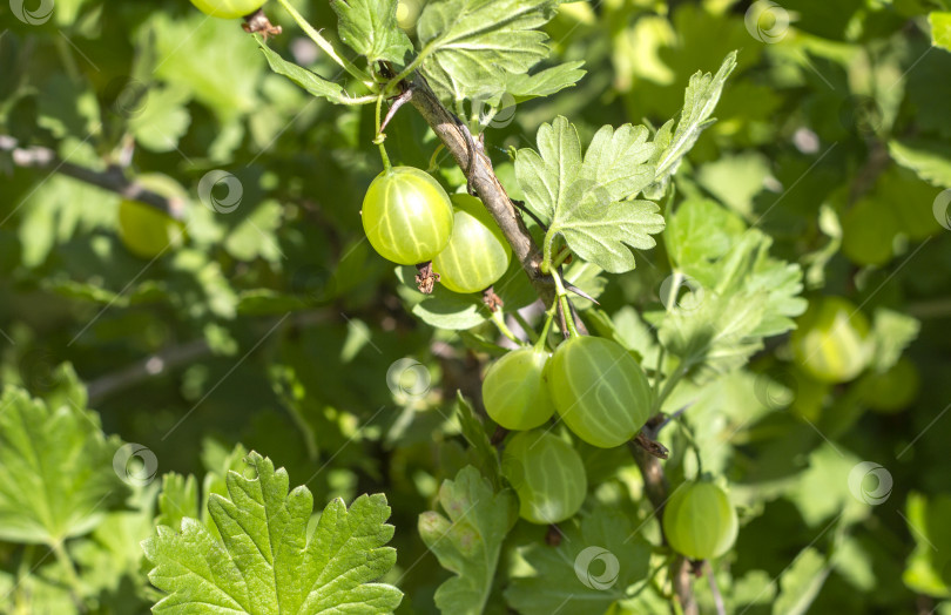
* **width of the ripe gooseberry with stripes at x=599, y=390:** 1.5 centimeters
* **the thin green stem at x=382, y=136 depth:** 18.1 centimeters
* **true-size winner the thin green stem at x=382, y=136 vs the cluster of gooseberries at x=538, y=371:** the cluster of gooseberries
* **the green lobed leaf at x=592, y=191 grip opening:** 2.7 centimeters
